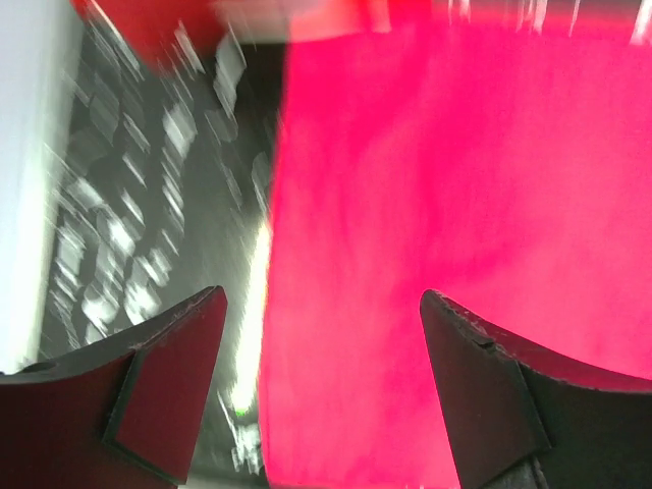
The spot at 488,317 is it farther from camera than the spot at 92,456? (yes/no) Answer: Yes.
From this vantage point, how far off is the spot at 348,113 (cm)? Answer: 35.2
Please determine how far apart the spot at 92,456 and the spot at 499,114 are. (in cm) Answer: 37.1
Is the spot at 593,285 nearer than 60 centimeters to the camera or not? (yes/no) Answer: Yes.
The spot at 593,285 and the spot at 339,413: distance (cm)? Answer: 25.9
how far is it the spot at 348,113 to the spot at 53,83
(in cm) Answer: 27.2
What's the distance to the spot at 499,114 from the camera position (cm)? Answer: 34.6
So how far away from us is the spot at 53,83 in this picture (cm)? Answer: 35.9
